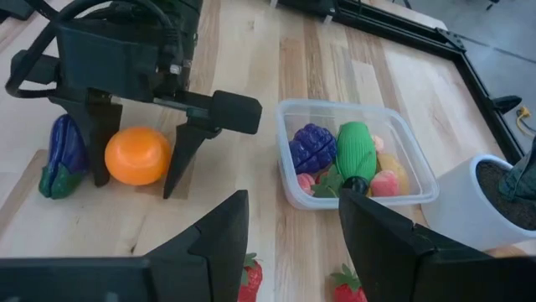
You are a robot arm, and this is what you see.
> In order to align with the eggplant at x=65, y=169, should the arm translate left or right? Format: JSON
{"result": "left"}
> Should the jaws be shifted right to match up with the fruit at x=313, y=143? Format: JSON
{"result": true}
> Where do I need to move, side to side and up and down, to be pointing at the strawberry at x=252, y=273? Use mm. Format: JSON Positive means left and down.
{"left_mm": 24, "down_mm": 104}
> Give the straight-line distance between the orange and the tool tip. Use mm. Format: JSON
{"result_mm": 160}
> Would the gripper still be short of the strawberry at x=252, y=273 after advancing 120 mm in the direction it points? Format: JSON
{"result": false}
